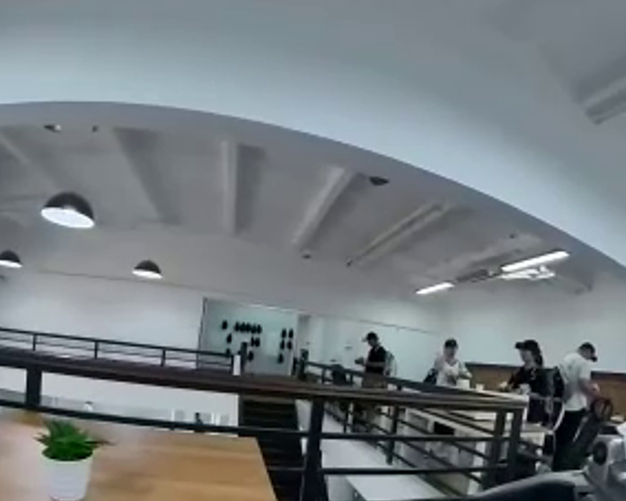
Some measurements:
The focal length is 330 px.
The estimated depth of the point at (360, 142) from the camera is 172.3 cm.
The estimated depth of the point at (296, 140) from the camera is 171.7 cm.
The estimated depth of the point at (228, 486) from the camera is 68.3 cm.
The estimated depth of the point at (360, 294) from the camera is 693.0 cm.
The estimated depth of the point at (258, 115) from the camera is 163.0 cm.
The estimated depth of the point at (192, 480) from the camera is 69.2 cm.
